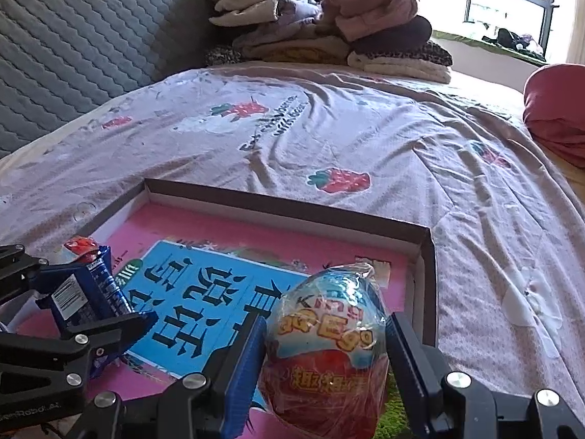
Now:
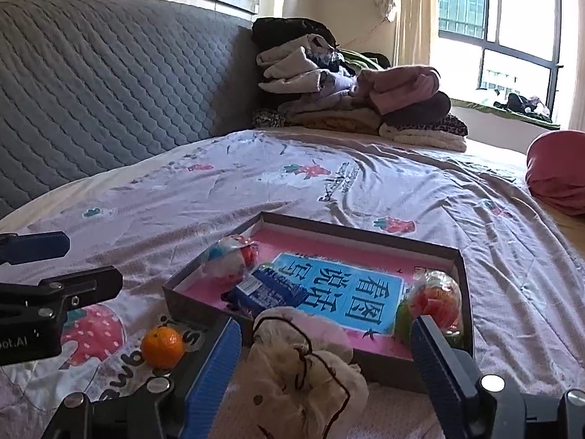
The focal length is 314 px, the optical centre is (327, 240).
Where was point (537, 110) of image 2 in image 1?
[530, 48]
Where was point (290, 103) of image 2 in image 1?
[245, 36]
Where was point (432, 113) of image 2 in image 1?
[410, 40]
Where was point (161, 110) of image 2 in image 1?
[90, 63]
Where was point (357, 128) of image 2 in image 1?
[322, 58]
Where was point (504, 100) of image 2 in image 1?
[494, 35]
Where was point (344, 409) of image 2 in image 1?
out of view
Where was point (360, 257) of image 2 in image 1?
[271, 242]
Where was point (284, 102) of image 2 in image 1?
[239, 35]
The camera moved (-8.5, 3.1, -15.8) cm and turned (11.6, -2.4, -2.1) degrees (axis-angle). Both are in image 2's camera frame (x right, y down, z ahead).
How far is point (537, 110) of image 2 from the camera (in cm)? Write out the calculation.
In image 1: (530, 48)
Lens distortion: too large to triangulate
Depth ~ 243.8 cm
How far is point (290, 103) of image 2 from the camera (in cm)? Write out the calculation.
In image 1: (245, 36)
Lens distortion: too large to triangulate
Depth ~ 136.4 cm
